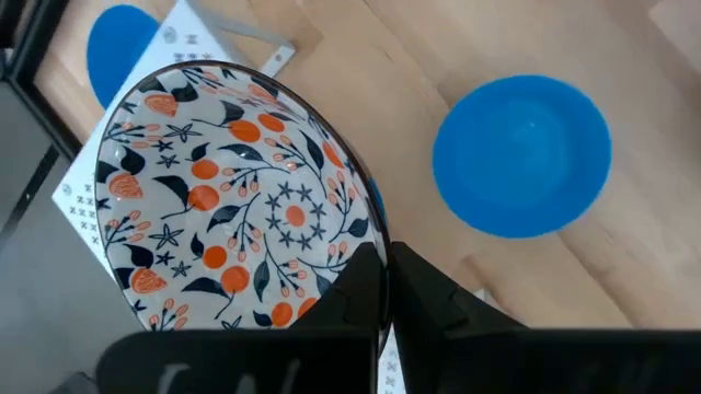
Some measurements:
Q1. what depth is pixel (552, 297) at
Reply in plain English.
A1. The range from the camera to pixel (552, 297) is 12.4 inches.

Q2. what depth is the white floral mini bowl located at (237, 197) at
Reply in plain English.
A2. The range from the camera to the white floral mini bowl located at (237, 197) is 6.3 inches.

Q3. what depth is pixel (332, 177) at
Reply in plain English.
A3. The range from the camera to pixel (332, 177) is 5.5 inches.

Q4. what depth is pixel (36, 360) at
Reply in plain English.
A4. The range from the camera to pixel (36, 360) is 91.6 inches.

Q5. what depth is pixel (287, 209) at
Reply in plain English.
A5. The range from the camera to pixel (287, 209) is 6.2 inches.

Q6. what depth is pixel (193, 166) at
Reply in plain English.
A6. The range from the camera to pixel (193, 166) is 5.9 inches.

